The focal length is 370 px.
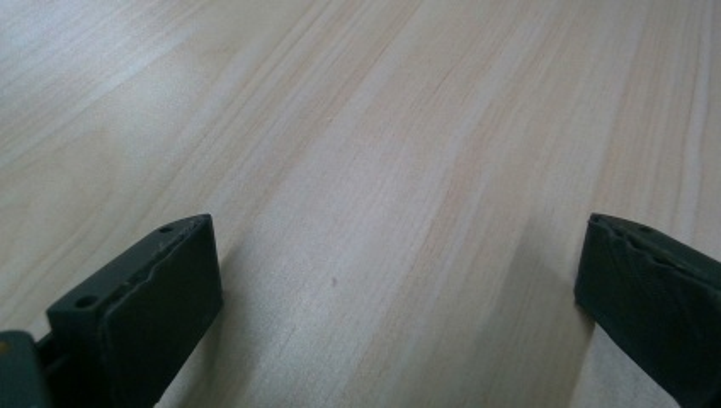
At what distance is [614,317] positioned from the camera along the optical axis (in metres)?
0.071

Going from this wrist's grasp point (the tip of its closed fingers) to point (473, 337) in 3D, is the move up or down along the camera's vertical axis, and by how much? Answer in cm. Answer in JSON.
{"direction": "down", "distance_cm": 2.6}

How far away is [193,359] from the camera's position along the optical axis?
0.091 m

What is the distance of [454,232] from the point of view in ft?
0.348

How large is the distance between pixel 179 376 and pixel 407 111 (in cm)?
10.2

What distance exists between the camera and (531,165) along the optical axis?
0.116m

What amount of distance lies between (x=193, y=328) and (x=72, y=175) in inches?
2.93

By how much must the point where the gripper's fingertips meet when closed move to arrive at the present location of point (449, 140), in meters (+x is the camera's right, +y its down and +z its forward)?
(0.019, -0.028, 0.007)

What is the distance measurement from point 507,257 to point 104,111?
139 millimetres

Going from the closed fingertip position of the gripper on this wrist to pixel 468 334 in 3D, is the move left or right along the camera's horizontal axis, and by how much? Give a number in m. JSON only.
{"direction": "right", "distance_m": 0.018}

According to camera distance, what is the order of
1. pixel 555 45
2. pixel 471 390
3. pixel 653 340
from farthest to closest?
pixel 555 45 > pixel 471 390 > pixel 653 340

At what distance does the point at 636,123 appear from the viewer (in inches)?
4.85

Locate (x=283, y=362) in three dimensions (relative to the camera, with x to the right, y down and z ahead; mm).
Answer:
(-19, 39, 91)

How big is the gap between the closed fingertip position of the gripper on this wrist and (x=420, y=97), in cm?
4.8

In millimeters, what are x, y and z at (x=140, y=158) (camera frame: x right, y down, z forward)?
(-70, -15, 117)

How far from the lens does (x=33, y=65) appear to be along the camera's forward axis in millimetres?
134

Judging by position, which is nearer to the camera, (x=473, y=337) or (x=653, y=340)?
(x=653, y=340)

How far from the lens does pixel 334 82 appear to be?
5.18 inches

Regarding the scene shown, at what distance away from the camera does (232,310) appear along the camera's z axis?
9.6 centimetres

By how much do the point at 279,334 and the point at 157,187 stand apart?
2.34 inches

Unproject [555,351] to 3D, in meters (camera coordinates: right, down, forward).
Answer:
(0.049, 0.037, 0.092)

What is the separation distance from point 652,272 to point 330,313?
0.069m

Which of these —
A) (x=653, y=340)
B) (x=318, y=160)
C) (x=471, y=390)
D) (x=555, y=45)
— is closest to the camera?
(x=653, y=340)

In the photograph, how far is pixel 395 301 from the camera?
0.097m

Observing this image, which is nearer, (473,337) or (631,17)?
(473,337)

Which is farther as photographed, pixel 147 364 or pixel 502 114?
pixel 502 114

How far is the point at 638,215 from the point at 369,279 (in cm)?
8.2
